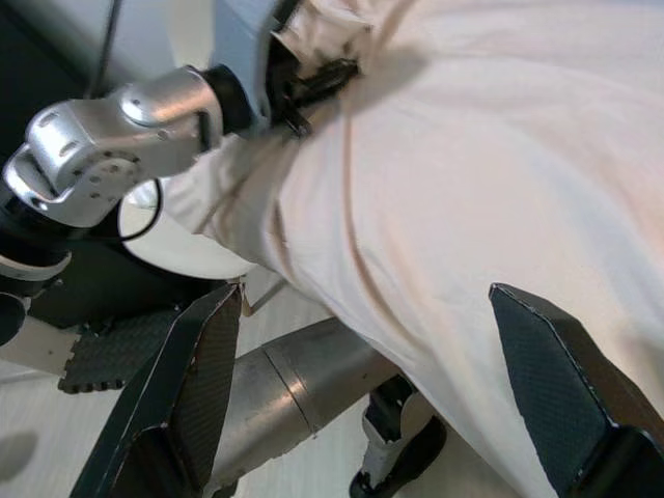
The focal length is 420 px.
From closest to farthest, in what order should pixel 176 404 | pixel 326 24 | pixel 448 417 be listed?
1. pixel 176 404
2. pixel 448 417
3. pixel 326 24

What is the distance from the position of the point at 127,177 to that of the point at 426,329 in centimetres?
20.4

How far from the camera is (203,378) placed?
7.8cm

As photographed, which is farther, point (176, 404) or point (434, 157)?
point (434, 157)

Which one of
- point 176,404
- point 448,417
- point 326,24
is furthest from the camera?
point 326,24

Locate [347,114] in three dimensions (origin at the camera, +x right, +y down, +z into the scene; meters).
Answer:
(0.012, -0.098, 0.318)

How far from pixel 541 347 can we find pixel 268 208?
0.852ft

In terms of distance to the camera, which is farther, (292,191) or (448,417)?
(292,191)

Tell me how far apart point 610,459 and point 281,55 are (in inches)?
11.04

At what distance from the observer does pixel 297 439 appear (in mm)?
370

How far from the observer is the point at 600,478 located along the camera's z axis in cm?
7.3

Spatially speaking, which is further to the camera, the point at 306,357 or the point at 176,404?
the point at 306,357

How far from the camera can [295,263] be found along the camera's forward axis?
31.1 centimetres

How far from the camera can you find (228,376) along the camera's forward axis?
0.091 metres

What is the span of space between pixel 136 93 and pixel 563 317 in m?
0.265

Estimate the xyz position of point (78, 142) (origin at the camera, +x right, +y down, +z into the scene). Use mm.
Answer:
(-143, -58, 239)

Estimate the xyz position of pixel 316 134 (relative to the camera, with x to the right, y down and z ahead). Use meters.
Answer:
(-0.010, -0.084, 0.321)

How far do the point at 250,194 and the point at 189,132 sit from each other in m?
0.080

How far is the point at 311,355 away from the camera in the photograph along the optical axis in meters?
0.367

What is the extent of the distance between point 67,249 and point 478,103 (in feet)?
0.960

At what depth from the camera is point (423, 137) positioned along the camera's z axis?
0.933ft

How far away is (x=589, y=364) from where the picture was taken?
76 millimetres

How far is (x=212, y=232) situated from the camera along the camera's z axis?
377 millimetres
